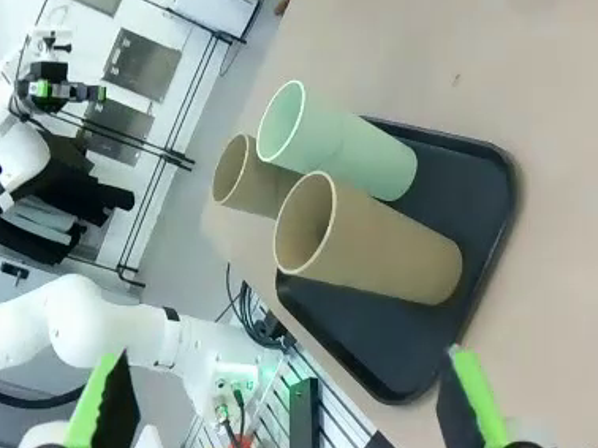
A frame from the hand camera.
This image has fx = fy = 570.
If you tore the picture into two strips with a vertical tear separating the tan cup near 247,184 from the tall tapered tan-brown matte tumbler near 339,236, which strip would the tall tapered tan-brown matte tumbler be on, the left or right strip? right
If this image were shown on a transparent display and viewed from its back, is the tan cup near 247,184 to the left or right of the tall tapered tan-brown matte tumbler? right
